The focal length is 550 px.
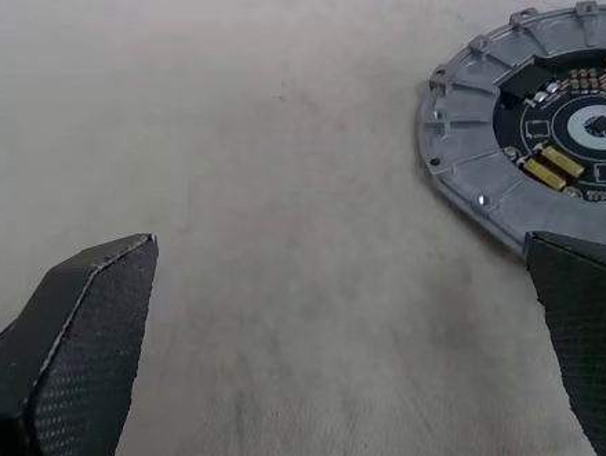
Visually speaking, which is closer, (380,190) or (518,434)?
(518,434)

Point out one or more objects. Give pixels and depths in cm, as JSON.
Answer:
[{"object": "lid", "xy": [585, 130], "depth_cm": 12.5}]

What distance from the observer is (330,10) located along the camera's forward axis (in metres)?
0.160

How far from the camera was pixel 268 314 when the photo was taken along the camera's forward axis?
10.9 centimetres

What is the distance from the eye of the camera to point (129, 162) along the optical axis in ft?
0.427

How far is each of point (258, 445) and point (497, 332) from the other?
49 mm

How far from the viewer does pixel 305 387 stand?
0.329 ft

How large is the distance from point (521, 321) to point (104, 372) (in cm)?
7.6

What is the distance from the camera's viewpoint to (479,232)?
0.118m

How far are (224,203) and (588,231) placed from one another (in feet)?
0.252

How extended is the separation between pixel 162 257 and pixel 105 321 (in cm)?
4.3

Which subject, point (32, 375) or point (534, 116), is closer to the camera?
point (32, 375)

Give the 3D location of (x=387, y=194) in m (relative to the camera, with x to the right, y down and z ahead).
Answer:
(0.019, -0.008, 0.124)

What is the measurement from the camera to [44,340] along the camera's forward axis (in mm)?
61

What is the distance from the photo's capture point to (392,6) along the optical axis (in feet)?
0.527

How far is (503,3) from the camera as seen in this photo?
0.161m

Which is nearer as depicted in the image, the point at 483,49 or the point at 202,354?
the point at 202,354

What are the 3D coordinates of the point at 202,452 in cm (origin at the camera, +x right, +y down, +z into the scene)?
(-1.7, 3.8, 9.2)
